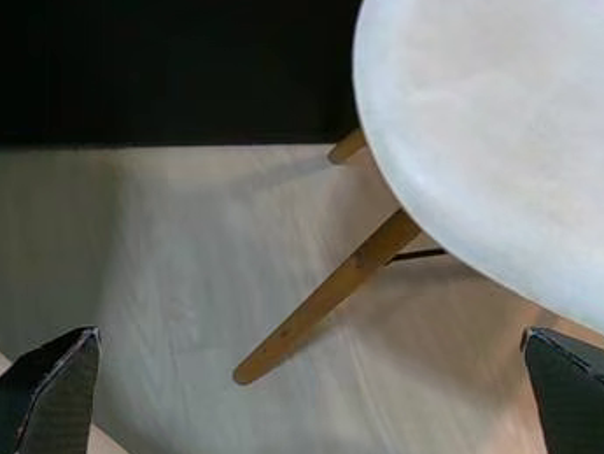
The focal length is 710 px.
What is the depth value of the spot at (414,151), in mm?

381 mm, roughly.

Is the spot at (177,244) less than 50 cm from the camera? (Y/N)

N.

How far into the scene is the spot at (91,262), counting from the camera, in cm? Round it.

Its depth is about 79 cm.

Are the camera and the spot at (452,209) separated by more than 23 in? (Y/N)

N.

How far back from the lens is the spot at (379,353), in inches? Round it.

About 32 in from the camera.

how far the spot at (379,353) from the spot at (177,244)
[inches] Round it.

Approximately 11 in.

